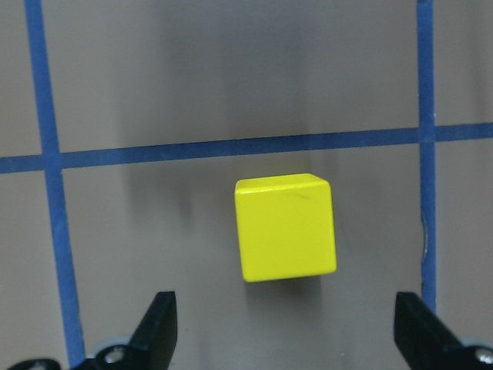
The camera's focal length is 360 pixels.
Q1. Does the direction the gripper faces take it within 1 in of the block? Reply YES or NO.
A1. YES.

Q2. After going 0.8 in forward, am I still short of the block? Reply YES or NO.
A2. YES.

